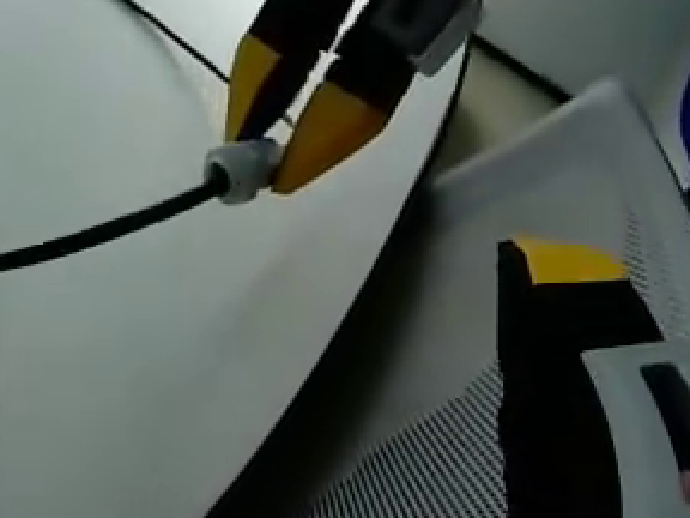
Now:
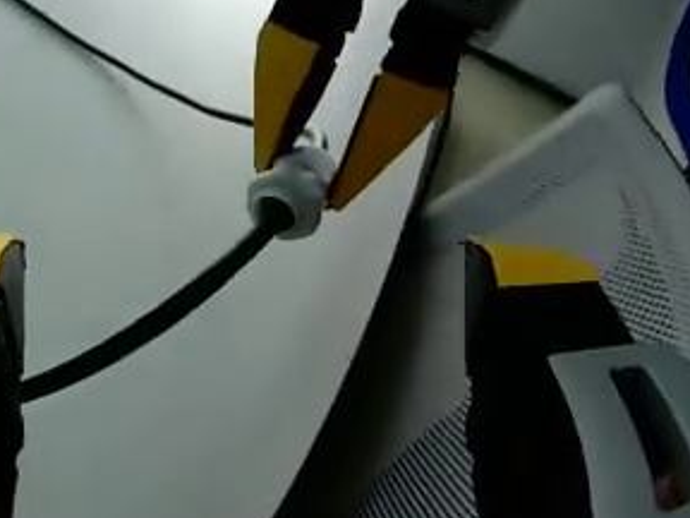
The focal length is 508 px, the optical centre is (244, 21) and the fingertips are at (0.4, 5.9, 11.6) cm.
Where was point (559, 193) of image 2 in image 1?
[553, 175]
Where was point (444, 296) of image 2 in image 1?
[446, 265]
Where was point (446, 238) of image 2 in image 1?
[450, 214]
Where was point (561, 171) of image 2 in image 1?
[557, 155]
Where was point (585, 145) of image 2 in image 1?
[583, 137]
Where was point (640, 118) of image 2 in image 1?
[641, 121]
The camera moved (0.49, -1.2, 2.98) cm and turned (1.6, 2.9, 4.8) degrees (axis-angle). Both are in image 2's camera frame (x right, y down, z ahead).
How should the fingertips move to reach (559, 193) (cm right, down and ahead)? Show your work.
In image 1: (553, 175)
Lens distortion: too large to triangulate
Estimated depth ≈ 26.1 cm
Right of the camera ≈ 19.7 cm
Down from the camera ≈ 10.7 cm
Offset = (right, down, depth) - fingertips = (19.7, 10.7, 26.1) - (0.4, 5.9, 11.6) = (19.3, 4.8, 14.5) cm
Is that point where the fingertips would close? no
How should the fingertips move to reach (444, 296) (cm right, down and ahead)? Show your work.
In image 1: (446, 265)
Lens distortion: too large to triangulate
Estimated depth ≈ 27.4 cm
Right of the camera ≈ 12.8 cm
Down from the camera ≈ 17.6 cm
Offset = (right, down, depth) - fingertips = (12.8, 17.6, 27.4) - (0.4, 5.9, 11.6) = (12.4, 11.7, 15.8) cm
Is that point where the fingertips would close? no
